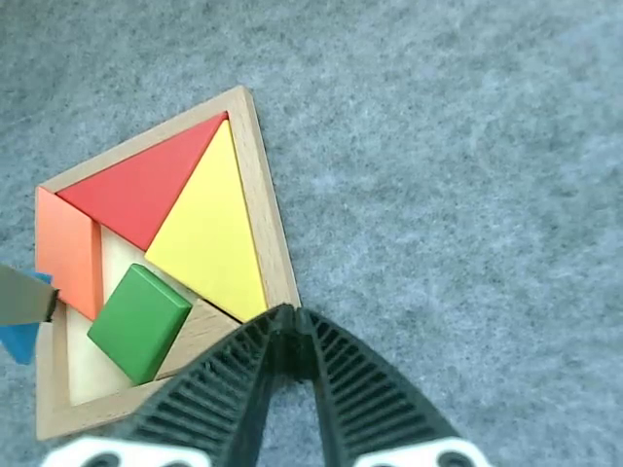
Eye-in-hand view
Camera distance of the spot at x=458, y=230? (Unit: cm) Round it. 15
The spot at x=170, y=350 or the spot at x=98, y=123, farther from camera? spot at x=98, y=123
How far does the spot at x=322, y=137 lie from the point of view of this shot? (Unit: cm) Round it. 18
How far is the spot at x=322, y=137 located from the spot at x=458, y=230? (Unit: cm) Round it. 7
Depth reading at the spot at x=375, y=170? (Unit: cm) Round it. 16
